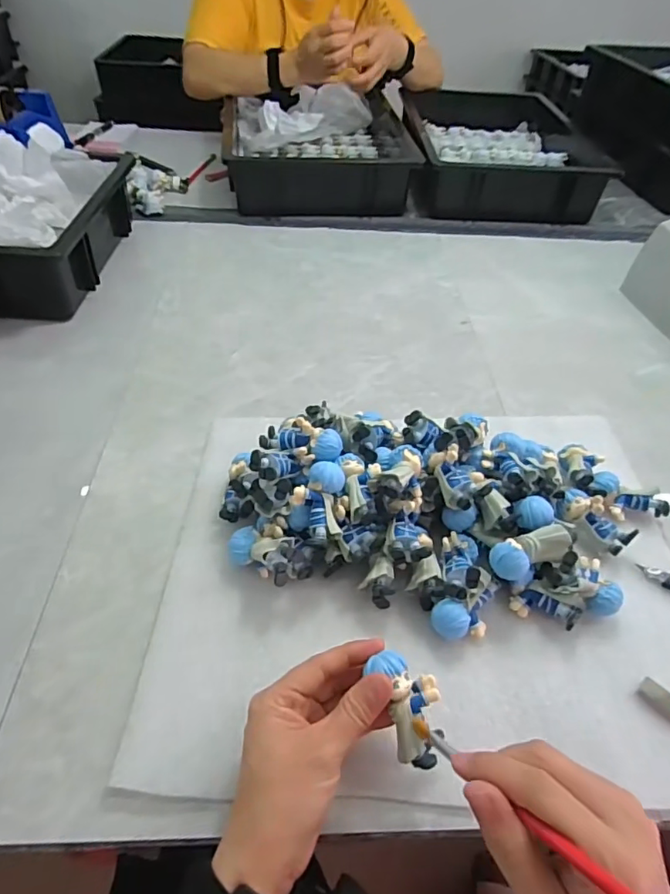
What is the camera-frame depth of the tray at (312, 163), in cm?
93.4
